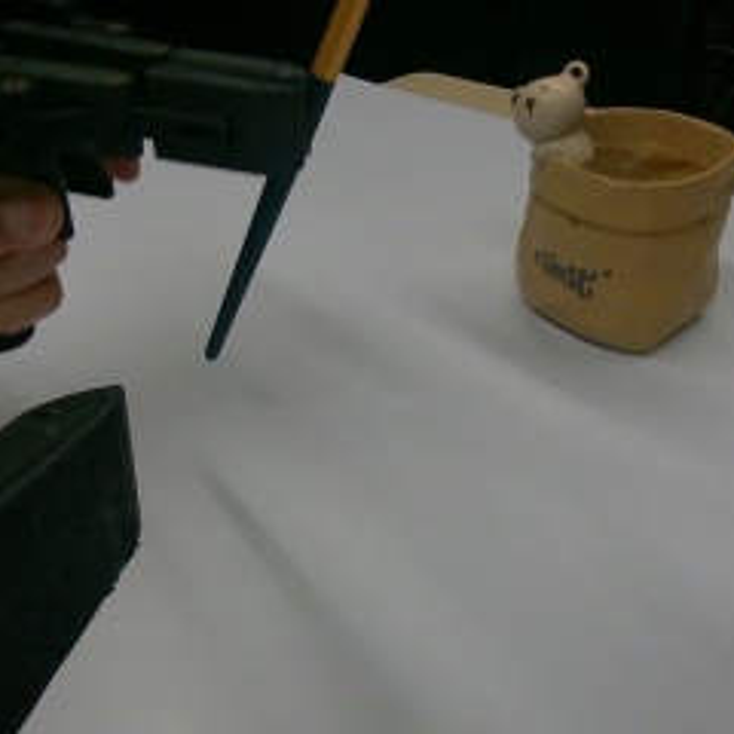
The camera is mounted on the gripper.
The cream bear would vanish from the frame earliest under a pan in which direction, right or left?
left
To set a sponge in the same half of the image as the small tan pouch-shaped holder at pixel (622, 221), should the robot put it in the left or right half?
right
